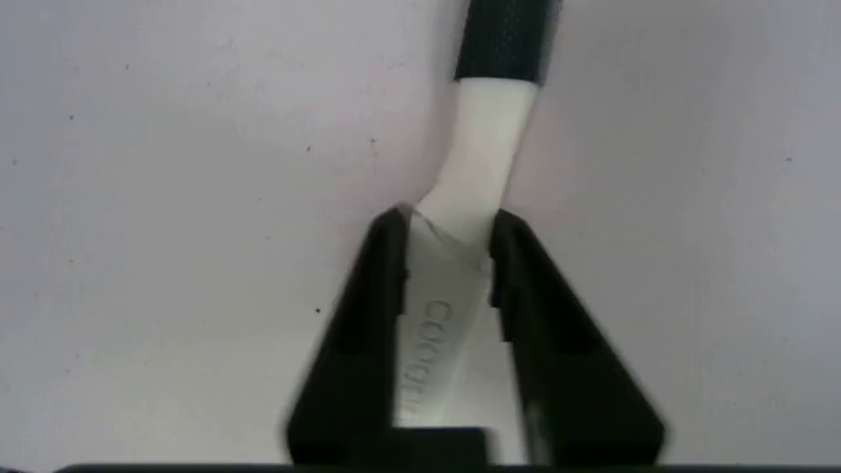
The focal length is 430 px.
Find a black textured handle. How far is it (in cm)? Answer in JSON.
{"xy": [507, 40], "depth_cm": 11.4}
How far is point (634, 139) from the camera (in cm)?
12.9
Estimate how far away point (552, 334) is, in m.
0.088
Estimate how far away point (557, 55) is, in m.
0.123
